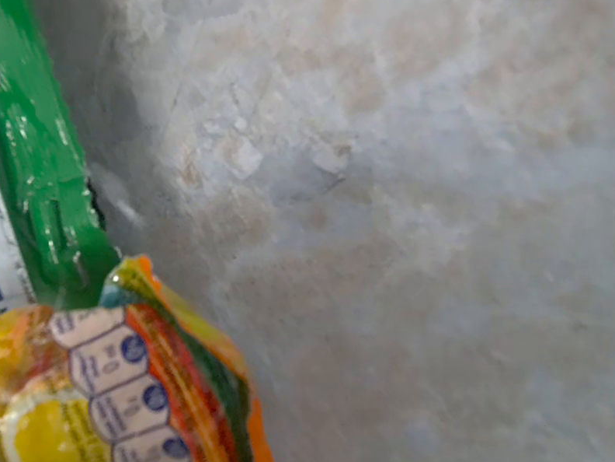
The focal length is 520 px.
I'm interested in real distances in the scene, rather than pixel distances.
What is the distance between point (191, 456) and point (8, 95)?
0.224 ft

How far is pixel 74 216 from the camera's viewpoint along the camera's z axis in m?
0.092

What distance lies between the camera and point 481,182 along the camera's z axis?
0.324ft

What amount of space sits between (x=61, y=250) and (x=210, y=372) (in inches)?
1.46

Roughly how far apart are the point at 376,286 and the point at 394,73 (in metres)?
0.037

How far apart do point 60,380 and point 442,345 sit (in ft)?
0.223

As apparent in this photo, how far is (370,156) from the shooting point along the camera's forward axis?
10.0cm

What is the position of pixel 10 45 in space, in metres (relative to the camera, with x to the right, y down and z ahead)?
(-0.055, -0.032, 0.087)

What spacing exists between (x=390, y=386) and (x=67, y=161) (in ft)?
0.240

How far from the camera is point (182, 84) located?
4.06 inches

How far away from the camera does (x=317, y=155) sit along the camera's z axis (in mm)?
102

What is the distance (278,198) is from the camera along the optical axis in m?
0.104

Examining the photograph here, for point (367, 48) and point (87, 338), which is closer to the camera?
point (87, 338)

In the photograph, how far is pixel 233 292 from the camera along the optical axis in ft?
0.353

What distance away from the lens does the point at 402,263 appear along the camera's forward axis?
0.336ft

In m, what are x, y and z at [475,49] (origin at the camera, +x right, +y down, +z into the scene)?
(0.027, -0.029, 0.096)

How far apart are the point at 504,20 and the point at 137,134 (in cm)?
7.0

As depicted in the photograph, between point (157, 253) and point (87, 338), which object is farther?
point (157, 253)

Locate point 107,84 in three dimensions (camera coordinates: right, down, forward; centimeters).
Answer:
(-4.3, -2.9, 10.5)

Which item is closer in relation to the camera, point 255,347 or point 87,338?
point 87,338

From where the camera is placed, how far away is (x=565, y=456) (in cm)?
10.3
